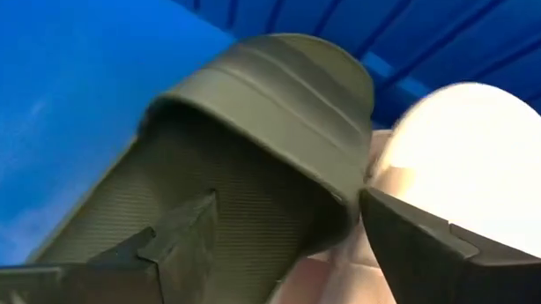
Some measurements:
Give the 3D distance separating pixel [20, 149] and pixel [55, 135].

About 20 millimetres apart.

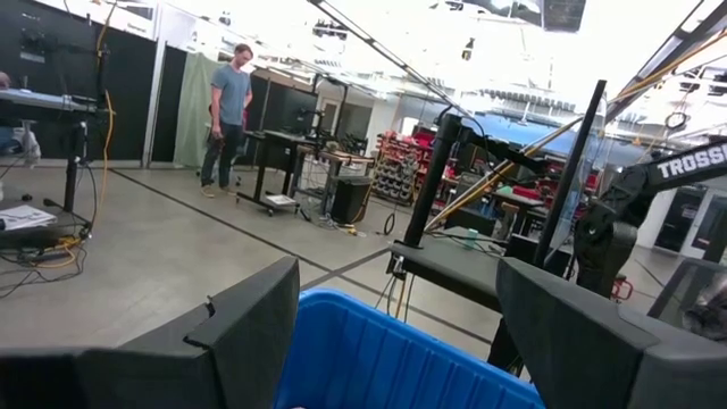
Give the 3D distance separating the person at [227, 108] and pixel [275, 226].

About 1567 millimetres apart.

